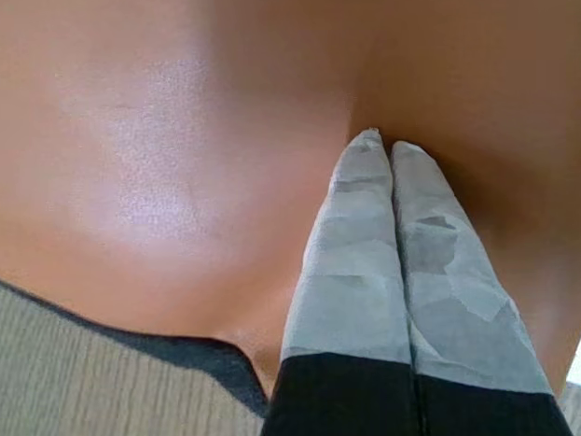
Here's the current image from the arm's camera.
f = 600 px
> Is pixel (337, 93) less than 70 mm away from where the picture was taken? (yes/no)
No.
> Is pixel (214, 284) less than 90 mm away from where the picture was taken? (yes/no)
No.
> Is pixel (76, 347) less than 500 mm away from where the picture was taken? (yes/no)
Yes.
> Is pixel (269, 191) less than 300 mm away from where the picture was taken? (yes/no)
Yes.
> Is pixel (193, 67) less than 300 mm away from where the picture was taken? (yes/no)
Yes.
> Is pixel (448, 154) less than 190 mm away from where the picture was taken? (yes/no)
Yes.
